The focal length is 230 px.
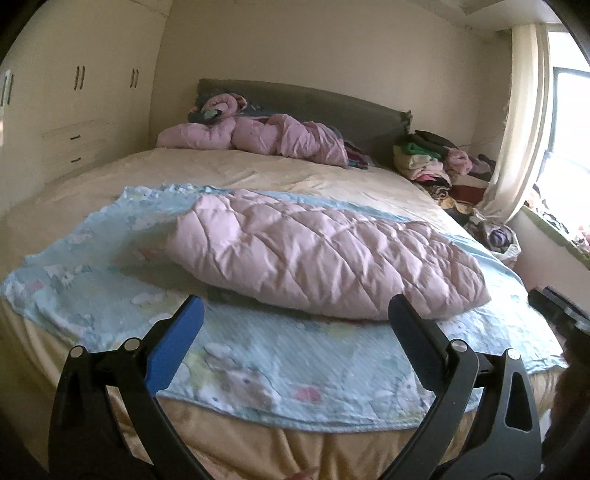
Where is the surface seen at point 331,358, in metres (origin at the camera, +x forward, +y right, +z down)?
(0.259, 0.047, 0.157)

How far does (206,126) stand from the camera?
1.39m

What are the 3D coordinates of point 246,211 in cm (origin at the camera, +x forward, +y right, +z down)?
(36.2, -7.9, -4.0)

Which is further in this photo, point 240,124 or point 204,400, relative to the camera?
point 240,124

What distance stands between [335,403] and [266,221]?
0.877ft

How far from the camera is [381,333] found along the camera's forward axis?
30.4 cm

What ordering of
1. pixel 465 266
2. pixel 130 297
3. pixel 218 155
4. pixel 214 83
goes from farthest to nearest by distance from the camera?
pixel 214 83 → pixel 218 155 → pixel 465 266 → pixel 130 297

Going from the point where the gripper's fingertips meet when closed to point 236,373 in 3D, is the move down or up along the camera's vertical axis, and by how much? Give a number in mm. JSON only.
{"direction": "down", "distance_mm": 121}

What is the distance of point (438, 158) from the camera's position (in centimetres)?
156.2

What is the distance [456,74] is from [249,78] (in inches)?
94.87

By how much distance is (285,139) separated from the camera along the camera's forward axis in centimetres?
138.2

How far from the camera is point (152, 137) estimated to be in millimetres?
2211

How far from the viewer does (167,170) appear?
88.3 centimetres

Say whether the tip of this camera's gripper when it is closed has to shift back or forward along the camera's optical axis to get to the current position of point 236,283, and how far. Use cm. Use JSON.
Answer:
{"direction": "forward", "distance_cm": 14.3}

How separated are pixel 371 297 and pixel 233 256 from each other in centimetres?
19.3

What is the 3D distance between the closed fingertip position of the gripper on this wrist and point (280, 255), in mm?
163

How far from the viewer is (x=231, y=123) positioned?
141.0cm

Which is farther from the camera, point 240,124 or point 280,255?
point 240,124

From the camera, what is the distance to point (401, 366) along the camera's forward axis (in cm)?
25.3

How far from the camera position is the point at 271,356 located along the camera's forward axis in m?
0.25

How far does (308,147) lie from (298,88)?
3.216 ft

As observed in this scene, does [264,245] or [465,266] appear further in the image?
[465,266]

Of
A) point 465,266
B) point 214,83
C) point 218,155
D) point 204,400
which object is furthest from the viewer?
point 214,83

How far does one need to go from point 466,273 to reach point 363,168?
1384 mm

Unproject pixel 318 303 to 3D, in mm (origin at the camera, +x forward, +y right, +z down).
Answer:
(292, 31, 90)

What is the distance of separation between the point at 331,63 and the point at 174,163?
1884 millimetres

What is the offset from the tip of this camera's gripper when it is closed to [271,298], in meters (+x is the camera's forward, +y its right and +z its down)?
(0.156, -0.030, 0.046)
